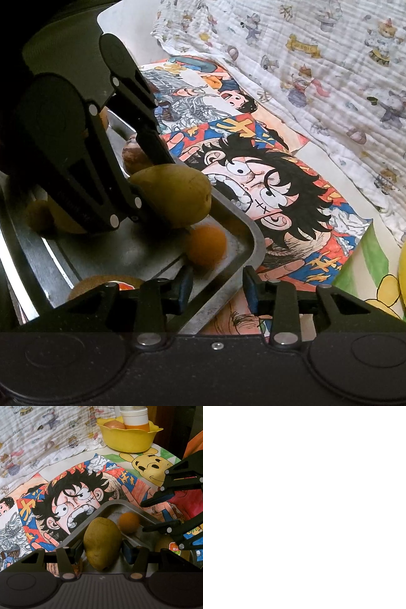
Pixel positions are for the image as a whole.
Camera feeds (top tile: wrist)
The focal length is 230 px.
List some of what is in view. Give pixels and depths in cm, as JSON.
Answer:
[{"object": "orange", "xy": [206, 245], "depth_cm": 17.0}, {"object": "tray", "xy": [246, 246], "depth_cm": 20.6}]

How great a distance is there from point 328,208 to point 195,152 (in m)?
0.182

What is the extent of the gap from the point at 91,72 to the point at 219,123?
0.799ft

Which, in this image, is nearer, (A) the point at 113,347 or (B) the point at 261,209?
(A) the point at 113,347

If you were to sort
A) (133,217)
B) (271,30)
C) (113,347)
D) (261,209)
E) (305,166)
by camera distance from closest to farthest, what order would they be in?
(113,347), (133,217), (261,209), (305,166), (271,30)

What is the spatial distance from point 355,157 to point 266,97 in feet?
0.647

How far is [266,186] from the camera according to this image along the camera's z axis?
267 mm

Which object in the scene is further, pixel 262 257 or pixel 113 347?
pixel 262 257

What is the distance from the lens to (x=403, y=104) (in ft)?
0.727

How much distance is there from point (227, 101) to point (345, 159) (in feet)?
0.771

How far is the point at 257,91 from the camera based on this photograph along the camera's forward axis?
0.409 m

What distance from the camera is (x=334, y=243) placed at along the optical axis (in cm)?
22.0

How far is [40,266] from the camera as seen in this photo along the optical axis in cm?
15.1

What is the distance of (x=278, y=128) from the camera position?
0.382m

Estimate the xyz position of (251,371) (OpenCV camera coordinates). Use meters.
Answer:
(0.010, 0.038, 0.042)

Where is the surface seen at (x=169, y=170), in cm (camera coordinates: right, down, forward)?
(-2.6, -2.6, 18.1)

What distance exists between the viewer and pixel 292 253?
210 mm

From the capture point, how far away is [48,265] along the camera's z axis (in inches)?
6.09
